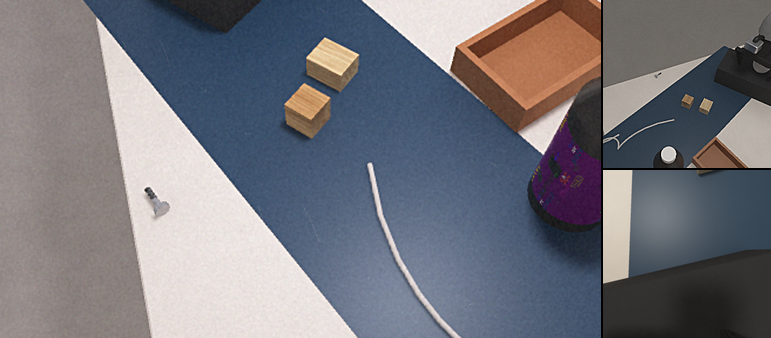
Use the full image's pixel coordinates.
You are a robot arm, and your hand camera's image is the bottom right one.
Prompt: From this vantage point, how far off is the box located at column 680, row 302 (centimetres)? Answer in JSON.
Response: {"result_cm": 14.3}

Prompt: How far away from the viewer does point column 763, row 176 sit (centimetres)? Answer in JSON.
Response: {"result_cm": 22.1}

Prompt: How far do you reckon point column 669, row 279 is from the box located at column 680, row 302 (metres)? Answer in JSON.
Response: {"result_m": 0.020}

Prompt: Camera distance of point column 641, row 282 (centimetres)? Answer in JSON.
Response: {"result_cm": 14.1}

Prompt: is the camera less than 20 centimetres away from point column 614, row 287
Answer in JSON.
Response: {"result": true}

